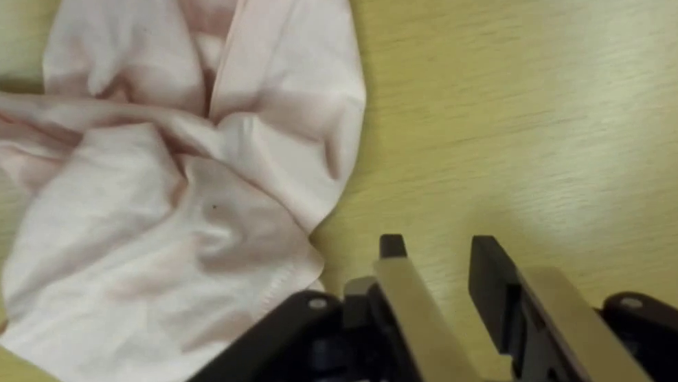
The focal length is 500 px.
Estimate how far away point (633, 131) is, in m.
0.255
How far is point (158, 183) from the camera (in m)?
0.229
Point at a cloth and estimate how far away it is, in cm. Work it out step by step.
Pixel: (179, 149)
Endpoints: (46, 49), (320, 270)
Size in pixels = sqrt((320 - 46)**2 + (270 - 49)**2) = 352 px
Actual size ~ 16.4 cm
Depth = focal length * actual size / size in pixels = 500 * 16.4 / 352 = 23.3 cm
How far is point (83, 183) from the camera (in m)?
0.229
